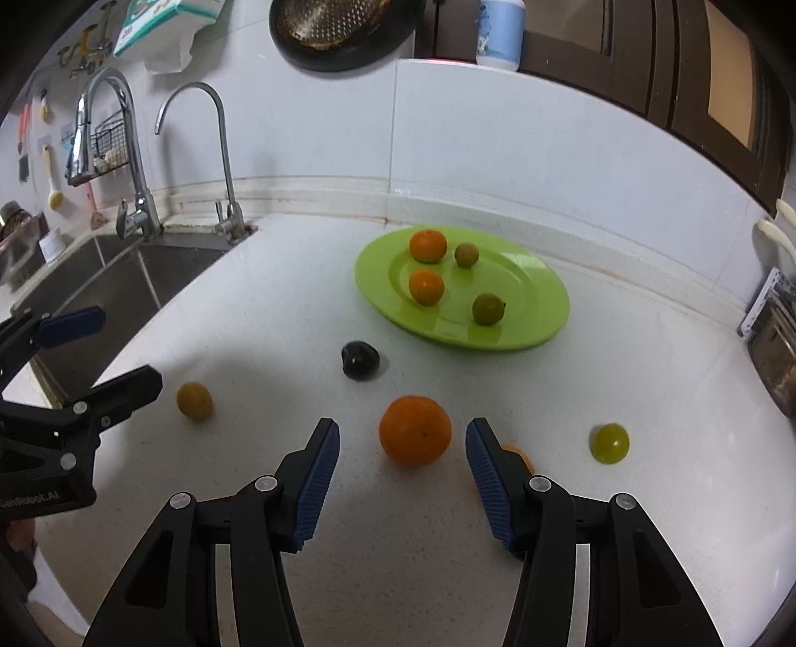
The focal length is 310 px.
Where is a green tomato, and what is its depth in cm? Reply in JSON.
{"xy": [609, 441], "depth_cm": 16.3}
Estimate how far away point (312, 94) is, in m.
0.320
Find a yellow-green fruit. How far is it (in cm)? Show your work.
Location: (487, 306)
Opposite edges: (472, 306), (504, 312)
Size in the image = sqrt((504 - 472)**2 + (312 - 306)**2) = 33 px
Real size ~ 2.8 cm
Distance from the camera = focal length * real size / size in the image = 310 * 2.8 / 33 = 26.3 cm
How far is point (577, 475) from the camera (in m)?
0.166
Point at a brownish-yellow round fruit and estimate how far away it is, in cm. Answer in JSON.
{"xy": [194, 400], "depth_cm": 16.7}
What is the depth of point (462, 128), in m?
0.320
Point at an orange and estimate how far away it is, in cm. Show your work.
Location: (413, 427)
Opposite edges: (379, 430), (450, 430)
Size in the image = 450 - 379 = 71 px
Real size ~ 3.8 cm
Distance from the camera = focal length * real size / size in the image = 310 * 3.8 / 71 = 16.6 cm
